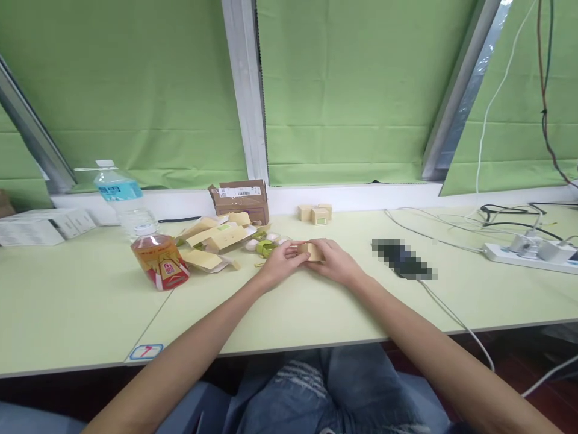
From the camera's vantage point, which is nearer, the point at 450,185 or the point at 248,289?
the point at 248,289

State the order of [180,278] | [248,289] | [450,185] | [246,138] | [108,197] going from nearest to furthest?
[248,289], [180,278], [108,197], [246,138], [450,185]

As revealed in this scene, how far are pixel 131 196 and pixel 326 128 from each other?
2.470 feet

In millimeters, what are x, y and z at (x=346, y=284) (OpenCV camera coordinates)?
(113, 178, 385)

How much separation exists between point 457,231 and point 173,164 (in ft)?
3.692

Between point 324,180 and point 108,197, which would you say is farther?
point 324,180

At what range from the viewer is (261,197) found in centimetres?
62.8

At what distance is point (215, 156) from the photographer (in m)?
0.774

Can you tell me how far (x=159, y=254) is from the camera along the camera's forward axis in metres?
0.373

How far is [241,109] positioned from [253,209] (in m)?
0.461

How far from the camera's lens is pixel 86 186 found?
817 mm

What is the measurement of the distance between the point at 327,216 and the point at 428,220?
39.9 cm

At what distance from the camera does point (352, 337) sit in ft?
1.017

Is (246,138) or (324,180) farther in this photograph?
(324,180)

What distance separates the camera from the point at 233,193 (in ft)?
2.019

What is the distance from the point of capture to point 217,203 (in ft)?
2.053

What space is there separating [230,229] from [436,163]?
38.06 inches

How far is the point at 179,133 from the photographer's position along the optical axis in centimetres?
72.9

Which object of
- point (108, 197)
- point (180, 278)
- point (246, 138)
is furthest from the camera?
point (246, 138)

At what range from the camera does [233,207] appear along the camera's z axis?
24.97 inches

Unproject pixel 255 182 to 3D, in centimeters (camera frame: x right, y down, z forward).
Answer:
(-12.1, -16.5, 70.2)

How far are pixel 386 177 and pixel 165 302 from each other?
1.000 m

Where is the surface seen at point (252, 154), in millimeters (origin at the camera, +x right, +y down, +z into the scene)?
(-142, -319, 744)
